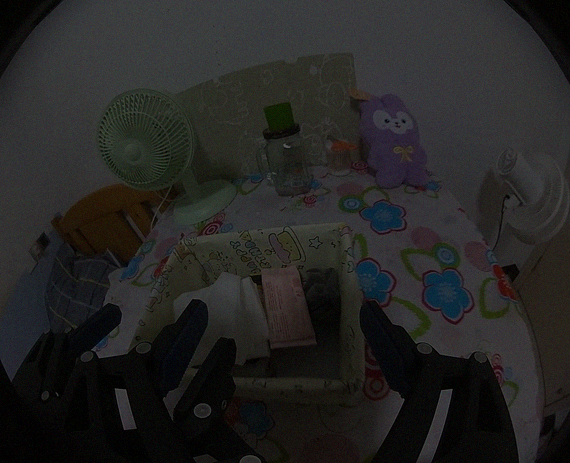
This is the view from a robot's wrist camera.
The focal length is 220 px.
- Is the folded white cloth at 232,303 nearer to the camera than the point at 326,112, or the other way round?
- the folded white cloth at 232,303
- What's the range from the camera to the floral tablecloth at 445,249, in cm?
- 26.2 centimetres
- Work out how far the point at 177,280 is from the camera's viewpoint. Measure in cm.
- 22.5 centimetres
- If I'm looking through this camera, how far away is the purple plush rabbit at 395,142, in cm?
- 35.3 centimetres
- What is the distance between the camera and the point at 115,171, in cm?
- 33.3 centimetres
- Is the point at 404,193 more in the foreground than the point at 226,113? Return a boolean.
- true
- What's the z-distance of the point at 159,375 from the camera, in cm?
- 6.1 centimetres
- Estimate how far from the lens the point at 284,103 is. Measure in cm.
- 34.0 centimetres
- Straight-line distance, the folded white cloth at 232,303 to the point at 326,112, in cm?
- 46.6 centimetres
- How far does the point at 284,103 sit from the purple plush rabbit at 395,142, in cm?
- 22.5 centimetres
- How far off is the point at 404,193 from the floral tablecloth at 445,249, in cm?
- 15.6 centimetres
